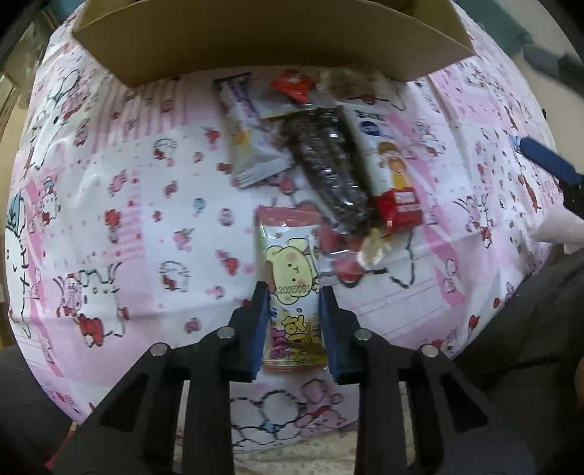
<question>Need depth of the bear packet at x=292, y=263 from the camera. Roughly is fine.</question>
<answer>0.12 meters from the camera.</answer>
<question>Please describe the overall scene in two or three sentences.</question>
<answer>A black gripper reaches towards a small yellow and white item on a pink and white surface printed with cartoon animals. Several other small packets, in blue and white, black, and white and red, lie nearby. Part of a brown box is visible along the top edge.</answer>
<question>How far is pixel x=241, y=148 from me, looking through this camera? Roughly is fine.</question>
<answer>The camera is 0.12 meters from pixel x=241, y=148.</answer>
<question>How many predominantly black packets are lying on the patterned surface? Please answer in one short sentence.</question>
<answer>There is one predominantly black packet on the patterned surface.</answer>
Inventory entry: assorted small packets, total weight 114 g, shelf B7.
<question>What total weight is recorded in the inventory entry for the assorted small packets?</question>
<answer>114 g</answer>
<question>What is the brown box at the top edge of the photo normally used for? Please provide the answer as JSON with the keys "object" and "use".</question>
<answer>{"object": "brown box", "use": "holding, storing or transporting items"}</answer>
